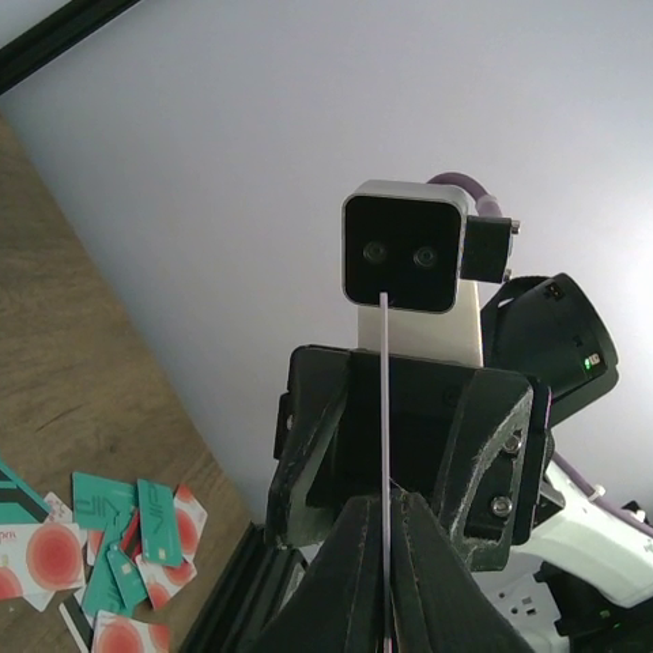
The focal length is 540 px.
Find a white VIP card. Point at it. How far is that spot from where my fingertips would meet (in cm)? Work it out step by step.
Where the fingertips would meet: at (385, 525), depth ~ 9.5 cm
White VIP card: at (33, 558), depth ~ 41.9 cm
Forward = object depth - fingertip depth = 41.9 - 9.5 = 32.4 cm
Right of the fingertips ~ -27.8 cm
Down from the fingertips ~ 14.6 cm
Distance = sqrt(forward**2 + right**2 + down**2) = sqrt(32.4**2 + (-27.8)**2 + 14.6**2) = 45.1 cm
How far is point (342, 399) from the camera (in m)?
0.171
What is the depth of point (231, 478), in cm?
79.8
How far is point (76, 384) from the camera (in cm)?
56.1
